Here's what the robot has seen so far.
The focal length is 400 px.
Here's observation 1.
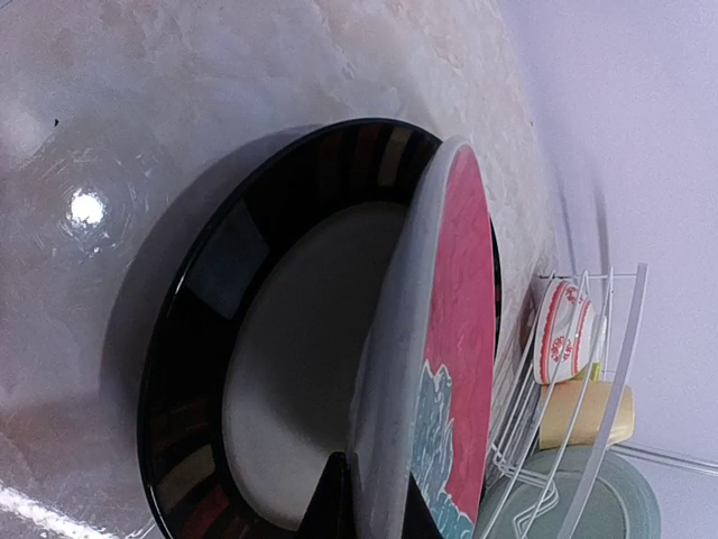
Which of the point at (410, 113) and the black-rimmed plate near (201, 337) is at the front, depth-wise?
the black-rimmed plate near (201, 337)

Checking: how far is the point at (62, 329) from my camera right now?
9.0 centimetres

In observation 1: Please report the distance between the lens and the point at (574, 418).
31.1 centimetres

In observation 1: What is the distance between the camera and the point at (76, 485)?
9.2 centimetres

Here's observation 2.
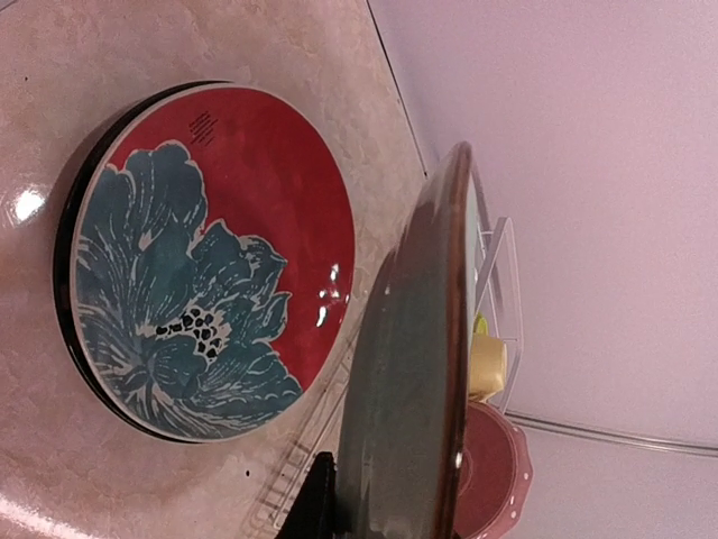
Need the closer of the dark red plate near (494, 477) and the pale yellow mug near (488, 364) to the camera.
the dark red plate

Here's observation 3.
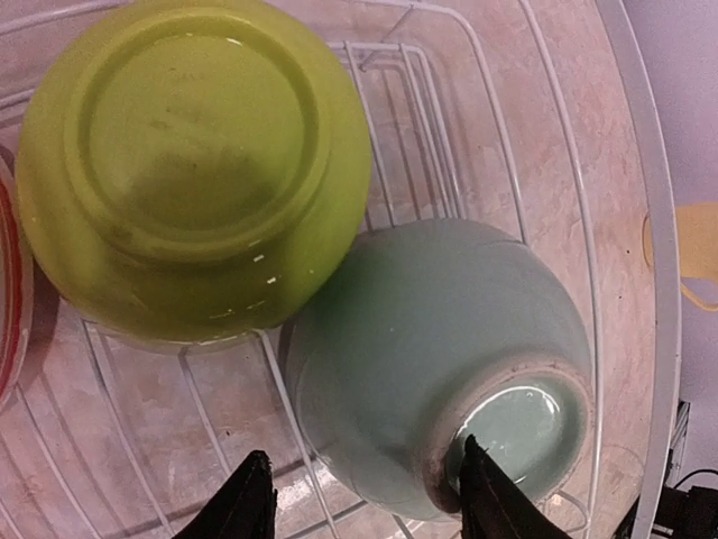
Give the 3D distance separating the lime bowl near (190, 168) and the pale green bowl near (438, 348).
7.1 centimetres

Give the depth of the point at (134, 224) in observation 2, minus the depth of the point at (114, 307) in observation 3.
9.8 centimetres

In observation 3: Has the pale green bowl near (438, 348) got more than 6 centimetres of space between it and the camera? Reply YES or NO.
YES

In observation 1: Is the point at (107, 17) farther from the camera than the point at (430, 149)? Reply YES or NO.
NO

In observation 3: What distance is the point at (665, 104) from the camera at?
43.6 centimetres

